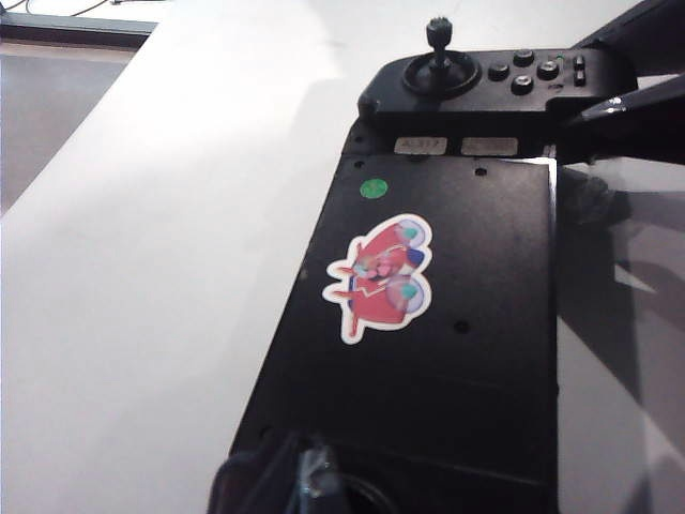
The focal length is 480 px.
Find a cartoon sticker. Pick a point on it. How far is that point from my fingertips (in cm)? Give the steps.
Where the fingertips would meet: at (304, 453), depth ~ 9.5 cm
Cartoon sticker: at (381, 291), depth ~ 14.9 cm
Ahead = object depth - fingertip depth = 14.9 - 9.5 = 5.4 cm
Right of the fingertips ~ 1.8 cm
Down from the fingertips ~ -2.8 cm
Distance = sqrt(ahead**2 + right**2 + down**2) = sqrt(5.4**2 + 1.8**2 + (-2.8)**2) = 6.3 cm
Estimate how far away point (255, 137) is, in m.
0.241
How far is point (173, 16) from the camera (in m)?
0.316
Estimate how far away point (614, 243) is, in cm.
19.6
